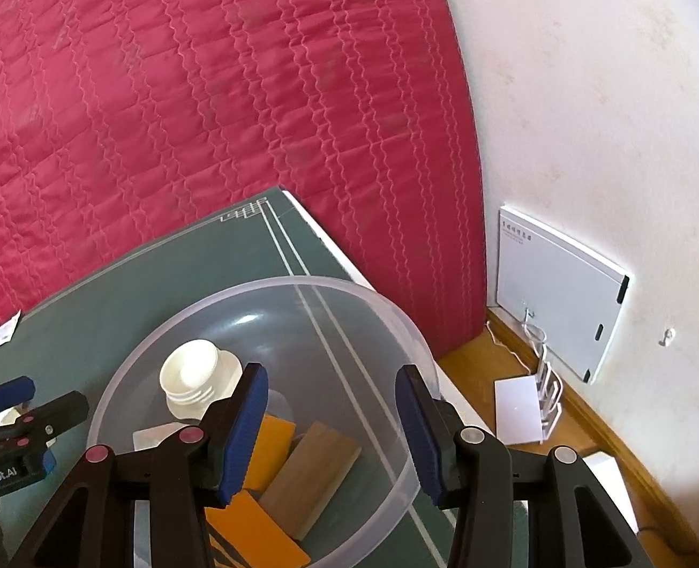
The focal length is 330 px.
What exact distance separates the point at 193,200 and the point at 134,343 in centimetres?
35.9

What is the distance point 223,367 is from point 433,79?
27.73 inches

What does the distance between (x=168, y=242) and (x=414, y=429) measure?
20.94 inches

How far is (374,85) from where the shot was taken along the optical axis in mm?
580

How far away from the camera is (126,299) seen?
0.373 meters

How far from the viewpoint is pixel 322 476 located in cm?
13.8

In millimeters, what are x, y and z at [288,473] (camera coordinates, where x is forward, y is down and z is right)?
(140, 92, -29)

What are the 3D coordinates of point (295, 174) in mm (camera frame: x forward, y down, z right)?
(610, -211, -103)

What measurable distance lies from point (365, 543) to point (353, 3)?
29.80 inches

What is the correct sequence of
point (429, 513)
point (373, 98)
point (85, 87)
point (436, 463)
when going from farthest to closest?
1. point (373, 98)
2. point (85, 87)
3. point (429, 513)
4. point (436, 463)

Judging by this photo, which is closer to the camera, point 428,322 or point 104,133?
point 104,133

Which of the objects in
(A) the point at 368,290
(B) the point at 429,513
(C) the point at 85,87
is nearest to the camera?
(B) the point at 429,513

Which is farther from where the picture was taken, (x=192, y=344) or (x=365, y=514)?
(x=192, y=344)

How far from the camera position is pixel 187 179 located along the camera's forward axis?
0.540m

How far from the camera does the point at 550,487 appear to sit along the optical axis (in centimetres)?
5.7

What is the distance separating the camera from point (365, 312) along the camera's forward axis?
22.0 centimetres

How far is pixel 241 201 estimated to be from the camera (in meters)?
0.551

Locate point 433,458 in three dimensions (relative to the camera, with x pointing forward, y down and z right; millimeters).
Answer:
(72, 43, 21)

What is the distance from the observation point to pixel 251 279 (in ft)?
1.096

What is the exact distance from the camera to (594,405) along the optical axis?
63.9 centimetres

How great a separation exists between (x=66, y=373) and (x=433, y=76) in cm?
83.4

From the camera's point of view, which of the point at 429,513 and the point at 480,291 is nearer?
the point at 429,513

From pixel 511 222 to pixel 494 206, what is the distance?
0.073m
